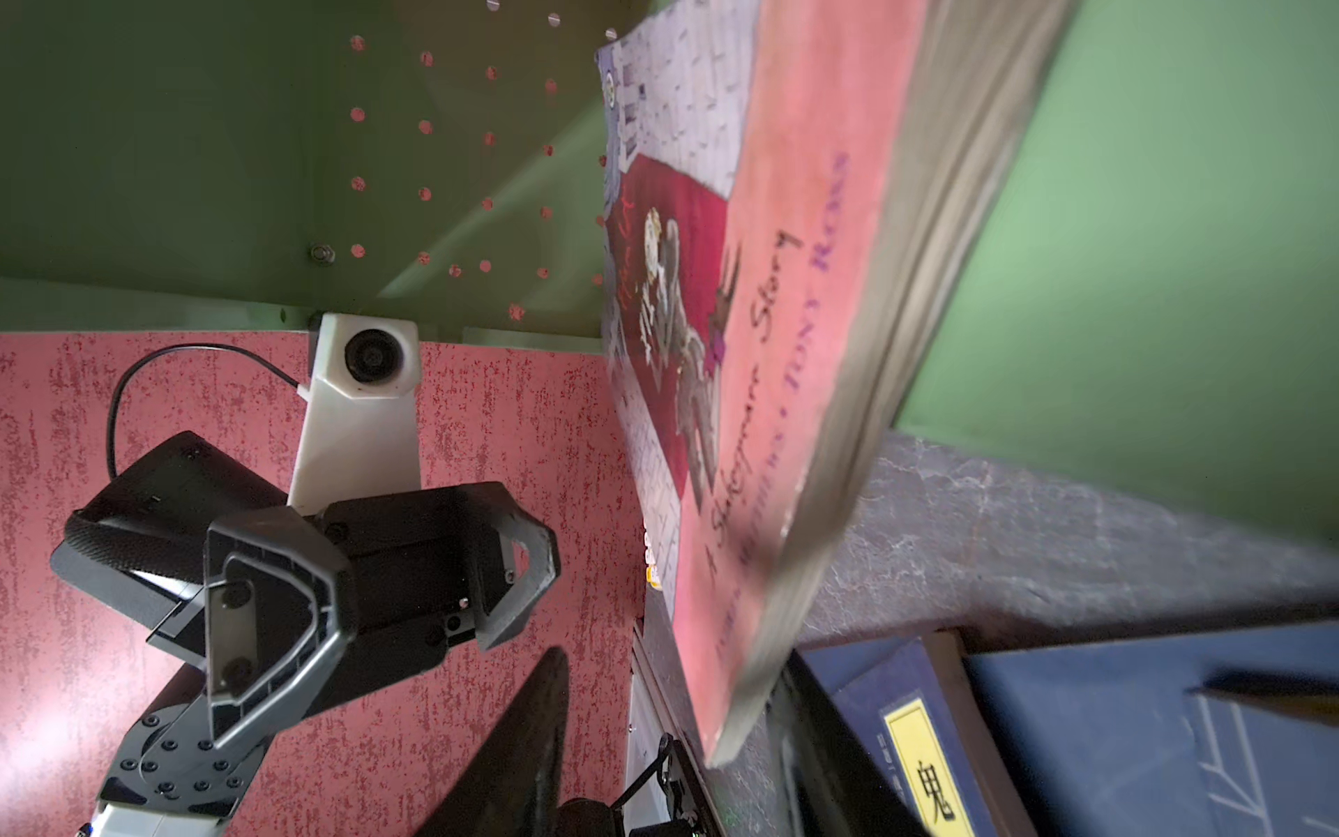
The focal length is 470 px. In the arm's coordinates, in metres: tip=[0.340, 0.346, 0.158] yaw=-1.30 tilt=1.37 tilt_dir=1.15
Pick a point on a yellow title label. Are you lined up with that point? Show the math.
Yellow title label: at (909, 725)
Where the gripper would land if lowered vertically: (1129, 640)
Gap right in the image ~ -0.065 m
Gap up in the image ~ -0.041 m
Image right, in the arm's axes = (cos(yaw), sin(yaw)) = (cos(-1.30), sin(-1.30)) = (0.267, -0.964)
Image up, in the arm's axes = (-sin(yaw), cos(yaw)) = (0.964, 0.267)
Move = gap right * image right + gap up * image up = -0.065 * (0.267, -0.964) + (-0.041) * (0.964, 0.267) = (-0.057, 0.052) m
Target = tip + move = (0.340, 0.346) + (-0.057, 0.052) = (0.283, 0.398) m
Length of the move = sqrt((-0.057)**2 + 0.052**2) = 0.077 m
Lined up (within 0.02 m)? 0.077 >= 0.02, so no
